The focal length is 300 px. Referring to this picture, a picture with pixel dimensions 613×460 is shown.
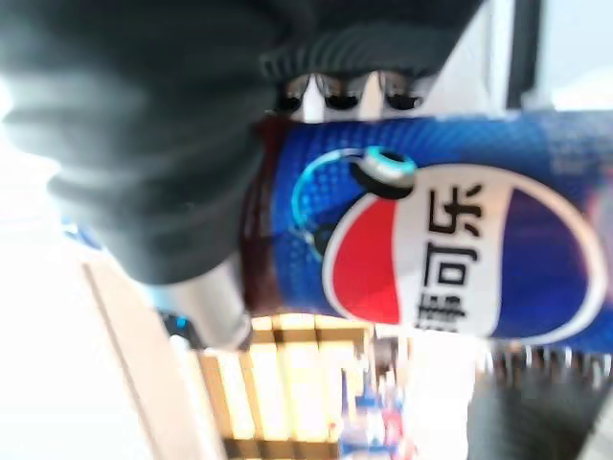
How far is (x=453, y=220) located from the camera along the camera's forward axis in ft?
0.217

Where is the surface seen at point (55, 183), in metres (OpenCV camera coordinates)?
(-0.045, -0.012, 0.058)

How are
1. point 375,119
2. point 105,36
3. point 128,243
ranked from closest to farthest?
point 105,36, point 128,243, point 375,119

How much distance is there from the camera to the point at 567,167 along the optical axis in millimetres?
66

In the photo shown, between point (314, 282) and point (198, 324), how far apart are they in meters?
0.034

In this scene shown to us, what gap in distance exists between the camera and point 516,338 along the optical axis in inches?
2.93

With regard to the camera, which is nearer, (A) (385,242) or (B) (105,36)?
(B) (105,36)

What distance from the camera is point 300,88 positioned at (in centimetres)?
10.5

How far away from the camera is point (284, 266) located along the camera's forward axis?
3.19 inches

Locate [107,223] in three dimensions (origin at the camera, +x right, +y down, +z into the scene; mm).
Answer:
(-37, -4, 61)

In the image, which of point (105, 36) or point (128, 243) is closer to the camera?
point (105, 36)

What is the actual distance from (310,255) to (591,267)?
0.061 meters

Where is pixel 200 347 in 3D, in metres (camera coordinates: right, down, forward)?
(-0.028, 0.031, 0.092)

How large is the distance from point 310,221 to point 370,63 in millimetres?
39

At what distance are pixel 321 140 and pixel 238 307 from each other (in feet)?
0.167

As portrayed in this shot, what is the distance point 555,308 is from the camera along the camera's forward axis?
66mm

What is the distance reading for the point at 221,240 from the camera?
70mm

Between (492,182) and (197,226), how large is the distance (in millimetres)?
64

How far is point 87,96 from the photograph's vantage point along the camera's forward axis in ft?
0.156

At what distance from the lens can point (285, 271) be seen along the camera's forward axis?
0.267 feet

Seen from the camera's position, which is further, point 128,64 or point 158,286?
point 158,286

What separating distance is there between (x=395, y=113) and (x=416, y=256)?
62mm

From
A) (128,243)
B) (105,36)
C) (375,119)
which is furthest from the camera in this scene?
(375,119)
